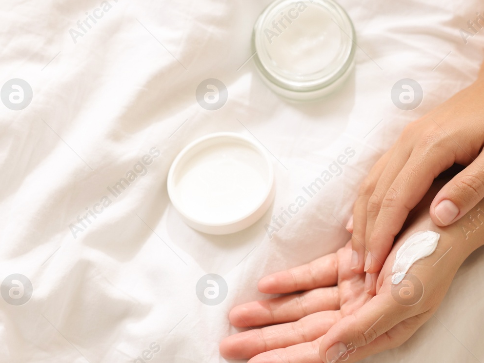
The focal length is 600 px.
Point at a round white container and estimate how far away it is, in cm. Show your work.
Pixel: (222, 183)
Edge pixels: (169, 196), (274, 171)
Size in pixels = √((274 - 169)² + (196 - 171)²) = 108 px
True size ≈ 7.0 cm
Distance = focal length × true size / size in pixels = 600 × 7.0 / 108 = 38.9 cm
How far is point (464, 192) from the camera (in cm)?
33.5
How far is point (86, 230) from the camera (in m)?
0.371
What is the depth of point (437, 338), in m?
0.362
